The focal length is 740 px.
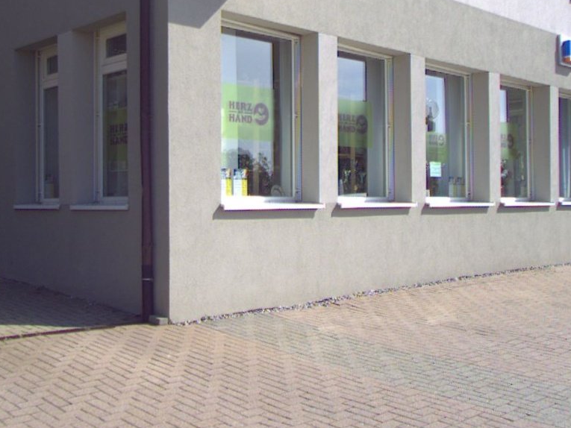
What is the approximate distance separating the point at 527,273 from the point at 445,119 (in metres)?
2.52

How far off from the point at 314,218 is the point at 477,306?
2098mm

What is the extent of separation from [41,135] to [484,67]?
672 cm

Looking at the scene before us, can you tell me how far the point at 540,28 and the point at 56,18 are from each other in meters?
8.22

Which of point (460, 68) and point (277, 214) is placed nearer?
point (277, 214)

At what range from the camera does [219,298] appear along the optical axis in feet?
24.8

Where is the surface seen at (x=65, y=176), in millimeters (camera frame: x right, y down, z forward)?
(-2564, -419, 8381)

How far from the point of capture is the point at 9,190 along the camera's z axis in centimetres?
932

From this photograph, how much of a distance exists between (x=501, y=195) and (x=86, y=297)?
679 cm

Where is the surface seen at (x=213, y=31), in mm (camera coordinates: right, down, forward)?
(-737, -1787, 7450)

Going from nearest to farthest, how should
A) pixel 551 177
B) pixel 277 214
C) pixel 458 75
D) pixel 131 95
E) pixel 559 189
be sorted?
1. pixel 131 95
2. pixel 277 214
3. pixel 458 75
4. pixel 551 177
5. pixel 559 189

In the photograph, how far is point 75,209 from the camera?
8.23 m

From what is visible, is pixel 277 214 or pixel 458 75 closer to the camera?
pixel 277 214

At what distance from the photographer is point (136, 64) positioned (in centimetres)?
740

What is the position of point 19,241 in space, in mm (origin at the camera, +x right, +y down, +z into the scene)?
(-3391, 344, 9141)

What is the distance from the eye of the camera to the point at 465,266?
1112 cm

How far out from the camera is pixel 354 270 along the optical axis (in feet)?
30.2

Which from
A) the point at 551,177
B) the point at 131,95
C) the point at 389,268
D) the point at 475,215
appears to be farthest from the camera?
the point at 551,177

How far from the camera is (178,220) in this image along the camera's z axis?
23.4 feet

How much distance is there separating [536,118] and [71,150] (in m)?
9.52

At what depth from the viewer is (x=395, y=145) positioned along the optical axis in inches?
407

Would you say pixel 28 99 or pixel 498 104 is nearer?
pixel 28 99

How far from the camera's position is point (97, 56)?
8.43 meters
